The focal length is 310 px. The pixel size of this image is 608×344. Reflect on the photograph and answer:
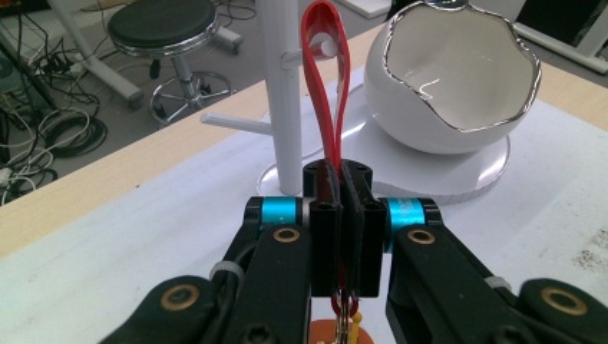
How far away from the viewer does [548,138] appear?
311 millimetres

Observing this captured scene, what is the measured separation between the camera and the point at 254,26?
178.2cm

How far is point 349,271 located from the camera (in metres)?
0.087

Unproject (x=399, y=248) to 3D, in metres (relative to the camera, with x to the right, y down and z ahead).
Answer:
(0.022, 0.017, 0.071)

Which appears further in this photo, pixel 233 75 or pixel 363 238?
pixel 233 75

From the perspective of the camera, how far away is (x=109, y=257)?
239 mm

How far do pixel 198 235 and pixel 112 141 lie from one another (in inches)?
47.32

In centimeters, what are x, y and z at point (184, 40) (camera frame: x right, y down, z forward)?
(-33.1, -36.2, 85.5)

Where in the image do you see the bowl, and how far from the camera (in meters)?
(459, 70), 0.291 meters

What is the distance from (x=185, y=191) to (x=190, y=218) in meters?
0.029

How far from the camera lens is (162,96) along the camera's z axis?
125.4 centimetres

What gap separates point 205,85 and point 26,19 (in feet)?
3.640

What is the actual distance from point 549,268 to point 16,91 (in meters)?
1.642

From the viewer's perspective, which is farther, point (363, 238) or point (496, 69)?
point (496, 69)

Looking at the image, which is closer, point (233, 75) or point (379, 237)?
point (379, 237)

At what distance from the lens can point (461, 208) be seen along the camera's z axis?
26.3cm

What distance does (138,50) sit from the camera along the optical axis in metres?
0.853

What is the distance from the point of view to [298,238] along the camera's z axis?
0.071m
